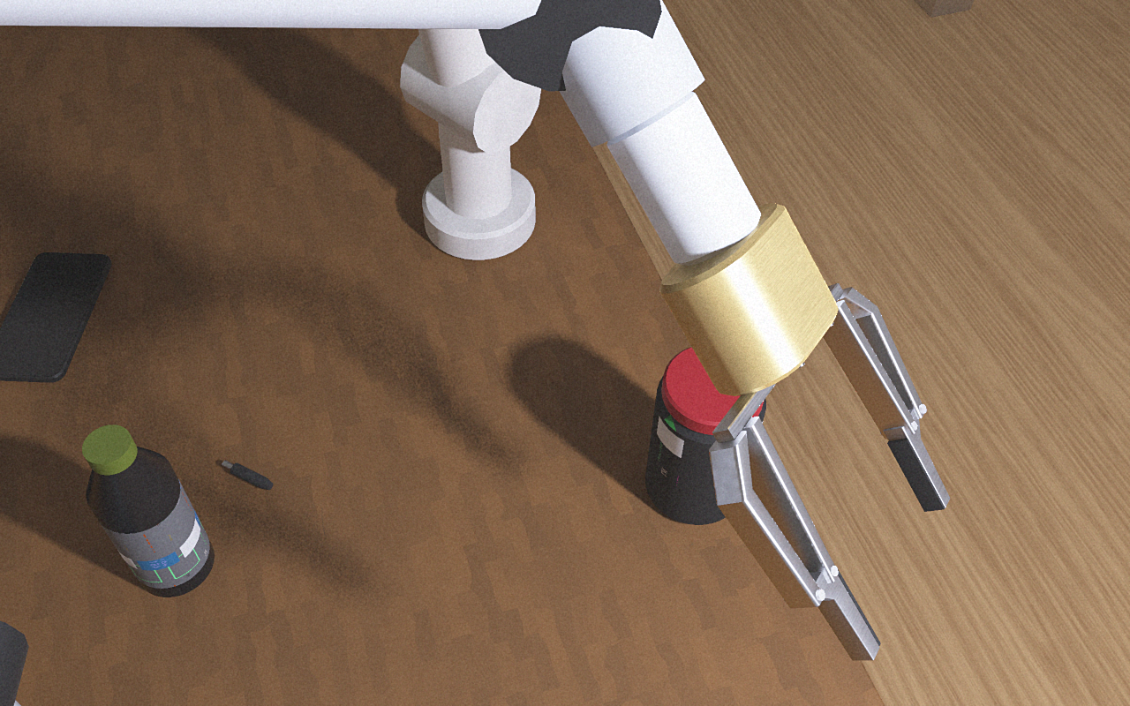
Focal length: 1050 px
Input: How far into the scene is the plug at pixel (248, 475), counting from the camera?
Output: 32.8 inches
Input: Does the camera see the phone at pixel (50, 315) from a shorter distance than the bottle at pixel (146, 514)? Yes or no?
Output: No
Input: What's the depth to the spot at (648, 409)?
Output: 35.0 inches
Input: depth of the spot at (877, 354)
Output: 20.8 inches
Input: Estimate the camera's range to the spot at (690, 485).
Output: 30.4 inches
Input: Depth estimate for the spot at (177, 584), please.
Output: 30.1 inches
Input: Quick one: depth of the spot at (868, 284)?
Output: 72.9 inches
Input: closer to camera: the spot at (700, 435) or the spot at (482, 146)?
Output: The spot at (700, 435)
